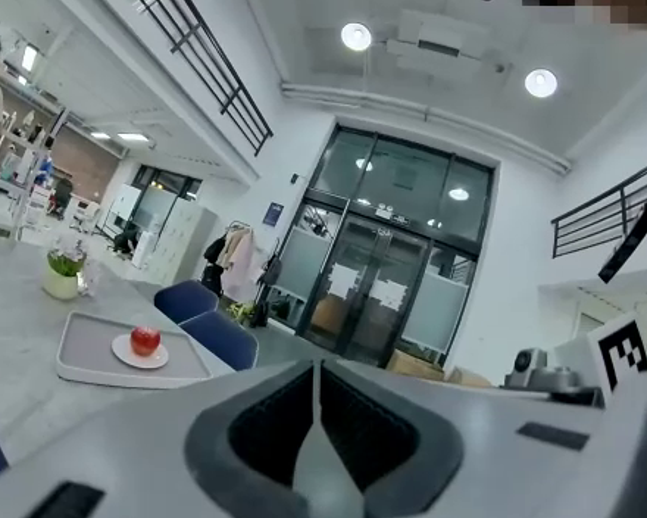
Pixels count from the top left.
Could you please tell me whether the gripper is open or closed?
It looks closed.
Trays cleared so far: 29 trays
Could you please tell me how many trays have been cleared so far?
29 trays
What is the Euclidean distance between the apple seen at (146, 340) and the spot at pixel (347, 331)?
roughly 3.71 meters
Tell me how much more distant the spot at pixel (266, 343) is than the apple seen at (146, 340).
Depth difference is 2.70 meters.
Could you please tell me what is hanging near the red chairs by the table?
The chairs by the table are actually dark blue, and some clothes are hanging on a rack near them.
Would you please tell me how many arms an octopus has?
An octopus has eight arms.
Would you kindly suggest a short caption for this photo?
Gripper's view of a bright workspace
